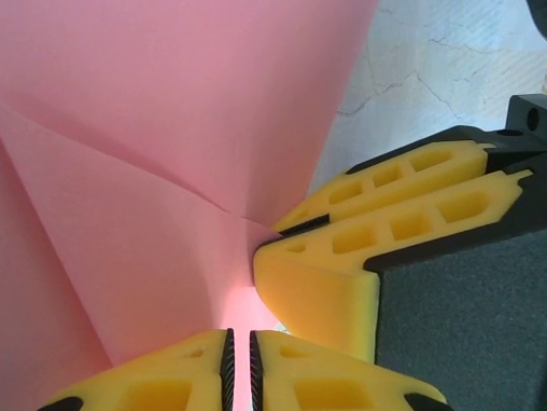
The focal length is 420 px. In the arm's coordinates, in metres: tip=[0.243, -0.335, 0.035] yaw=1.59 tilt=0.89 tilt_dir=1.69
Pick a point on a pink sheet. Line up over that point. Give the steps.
Pink sheet: pixel (128, 97)
Where the gripper would land: (189, 321)
Error right in the image ≈ -0.011 m
Error up in the image ≈ 0.055 m
Image right, in the arm's axes = (cos(yaw), sin(yaw)) = (cos(1.59), sin(1.59)) = (-0.019, 1.000)
Image up, in the arm's axes = (-sin(yaw), cos(yaw)) = (-1.000, -0.019)
Move = error right * image right + error up * image up = -0.011 * (-0.019, 1.000) + 0.055 * (-1.000, -0.019) = (-0.055, -0.012) m
New position = tip + move = (0.243, -0.335) + (-0.055, -0.012) = (0.188, -0.347) m
Length of the move = sqrt((-0.055)^2 + (-0.012)^2) = 0.056 m
Lined up already (within 0.02 m)? 0.056 >= 0.02, so no
